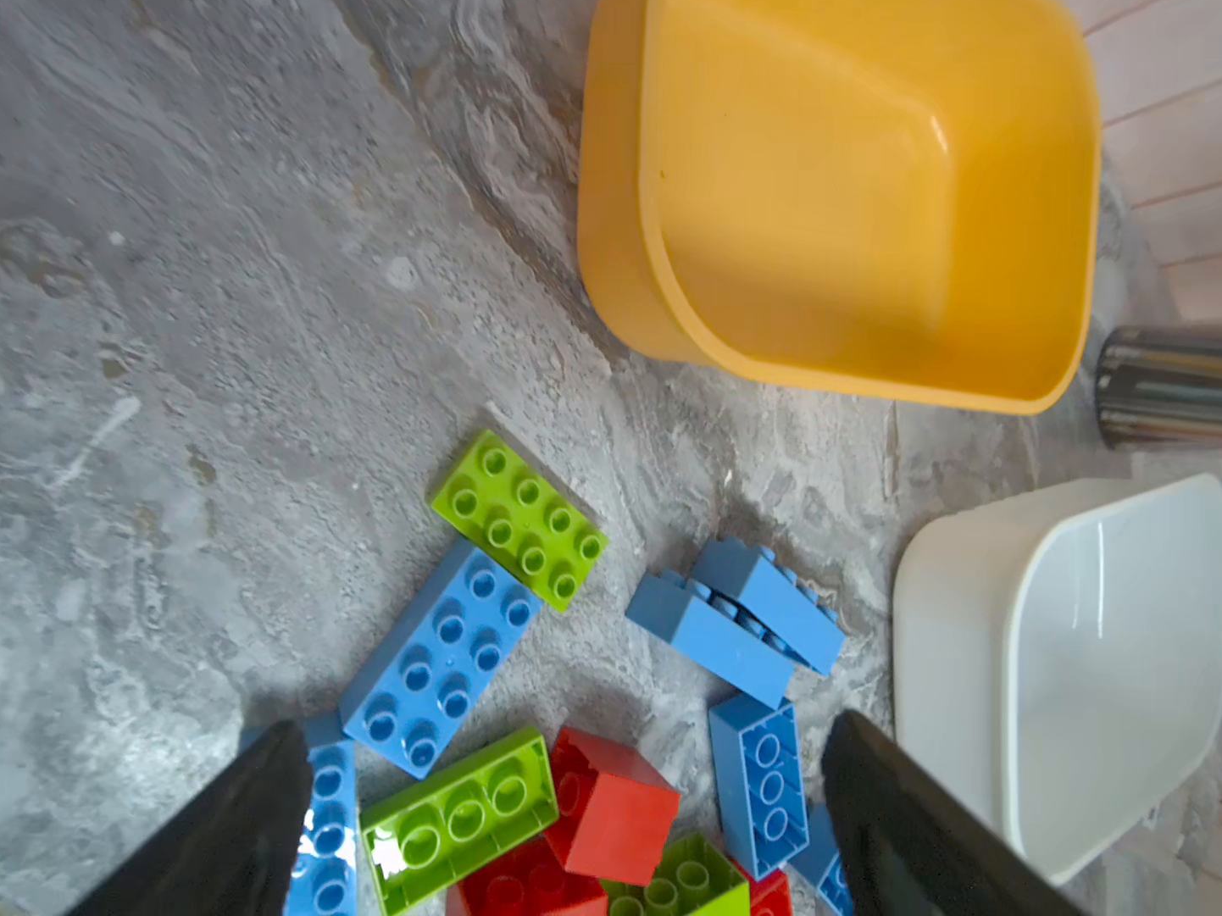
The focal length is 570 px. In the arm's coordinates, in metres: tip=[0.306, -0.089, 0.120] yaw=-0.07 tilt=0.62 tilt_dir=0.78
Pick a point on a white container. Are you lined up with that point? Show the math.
White container: at (1064, 592)
Where the gripper would land, going straight down: (420, 584)
Offset right in the picture ~ 0.429 m
Offset up in the picture ~ -0.061 m
Picture right, in the arm's axes = (cos(yaw), sin(yaw)) = (cos(-0.07), sin(-0.07)) = (0.998, -0.070)
Picture up, in the arm's axes = (-sin(yaw), cos(yaw)) = (0.070, 0.998)
Move = offset right * picture right + offset up * picture up = 0.429 * (0.998, -0.070) + (-0.061) * (0.070, 0.998) = (0.424, -0.091) m
New position = tip + move = (0.306, -0.089) + (0.424, -0.091) = (0.730, -0.180) m
Length of the move = sqrt(0.424**2 + (-0.091)**2) = 0.434 m
Lined up (within 0.02 m)? 0.434 >= 0.02, so no
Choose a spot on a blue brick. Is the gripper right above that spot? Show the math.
Blue brick: at (414, 691)
Where the gripper would land, going straight down: (420, 584)
Offset right in the picture ~ -0.005 m
Offset up in the picture ~ -0.026 m
Picture right, in the arm's axes = (cos(yaw), sin(yaw)) = (cos(-0.07), sin(-0.07)) = (0.998, -0.070)
Picture up, in the arm's axes = (-sin(yaw), cos(yaw)) = (0.070, 0.998)
Move = offset right * picture right + offset up * picture up = -0.005 * (0.998, -0.070) + (-0.026) * (0.070, 0.998) = (-0.007, -0.026) m
New position = tip + move = (0.306, -0.089) + (-0.007, -0.026) = (0.299, -0.115) m
Length of the move = sqrt((-0.007)**2 + (-0.026)**2) = 0.027 m
Lined up (within 0.02 m)? 0.027 >= 0.02, so no
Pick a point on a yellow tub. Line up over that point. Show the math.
Yellow tub: at (844, 116)
Where the gripper would land, going straight down: (420, 584)
Offset right in the picture ~ 0.202 m
Offset up in the picture ~ 0.185 m
Picture right, in the arm's axes = (cos(yaw), sin(yaw)) = (cos(-0.07), sin(-0.07)) = (0.998, -0.070)
Picture up, in the arm's axes = (-sin(yaw), cos(yaw)) = (0.070, 0.998)
Move = offset right * picture right + offset up * picture up = 0.202 * (0.998, -0.070) + 0.185 * (0.070, 0.998) = (0.215, 0.170) m
New position = tip + move = (0.306, -0.089) + (0.215, 0.170) = (0.521, 0.081) m
Length of the move = sqrt(0.215**2 + 0.170**2) = 0.274 m
Already lined up (within 0.02 m)? 0.274 >= 0.02, so no
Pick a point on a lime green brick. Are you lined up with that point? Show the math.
Lime green brick: at (499, 501)
Where the gripper would land, going straight down: (420, 584)
Offset right in the picture ~ 0.027 m
Offset up in the picture ~ 0.024 m
Picture right, in the arm's axes = (cos(yaw), sin(yaw)) = (cos(-0.07), sin(-0.07)) = (0.998, -0.070)
Picture up, in the arm's axes = (-sin(yaw), cos(yaw)) = (0.070, 0.998)
Move = offset right * picture right + offset up * picture up = 0.027 * (0.998, -0.070) + 0.024 * (0.070, 0.998) = (0.029, 0.022) m
New position = tip + move = (0.306, -0.089) + (0.029, 0.022) = (0.335, -0.067) m
Length of the move = sqrt(0.029**2 + 0.022**2) = 0.036 m
Lined up (within 0.02 m)? 0.036 >= 0.02, so no
